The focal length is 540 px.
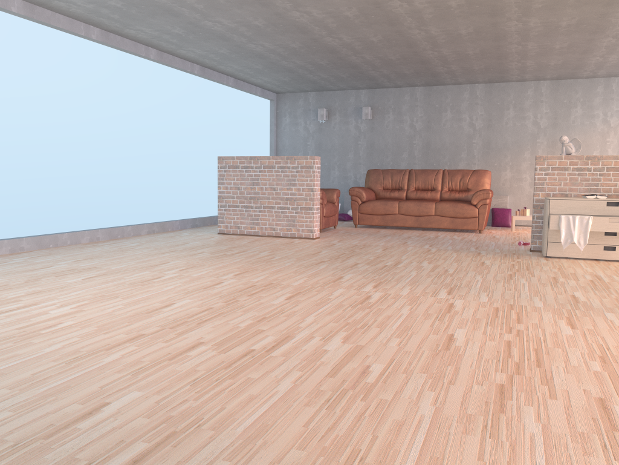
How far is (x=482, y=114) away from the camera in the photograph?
942 cm

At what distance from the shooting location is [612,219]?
504cm

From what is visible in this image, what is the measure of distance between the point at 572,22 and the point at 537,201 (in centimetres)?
193

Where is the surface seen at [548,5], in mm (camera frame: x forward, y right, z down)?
(5188, 2314, -2197)

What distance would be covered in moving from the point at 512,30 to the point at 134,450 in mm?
6085

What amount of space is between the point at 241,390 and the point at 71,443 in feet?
1.94

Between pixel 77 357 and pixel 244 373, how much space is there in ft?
2.44

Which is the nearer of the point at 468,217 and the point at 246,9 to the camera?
the point at 246,9

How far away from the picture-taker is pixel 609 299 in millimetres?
3548

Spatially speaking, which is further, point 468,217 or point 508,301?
point 468,217

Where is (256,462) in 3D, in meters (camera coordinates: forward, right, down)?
(1.45, -0.14, 0.62)

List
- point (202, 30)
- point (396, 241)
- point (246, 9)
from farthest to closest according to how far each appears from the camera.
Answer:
point (396, 241) > point (202, 30) > point (246, 9)

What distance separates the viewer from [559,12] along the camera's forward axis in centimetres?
540

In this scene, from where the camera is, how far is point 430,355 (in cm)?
236

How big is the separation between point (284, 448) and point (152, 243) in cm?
507

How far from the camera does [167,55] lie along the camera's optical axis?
744 cm

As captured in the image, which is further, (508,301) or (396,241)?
(396,241)

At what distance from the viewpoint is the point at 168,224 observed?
764 centimetres

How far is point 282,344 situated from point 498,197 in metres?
7.68

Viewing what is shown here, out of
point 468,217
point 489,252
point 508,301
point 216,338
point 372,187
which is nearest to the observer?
point 216,338

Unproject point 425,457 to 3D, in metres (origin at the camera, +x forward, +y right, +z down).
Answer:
(1.49, 0.32, 0.62)

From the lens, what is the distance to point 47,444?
1528mm

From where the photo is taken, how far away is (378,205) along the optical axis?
8.44 metres
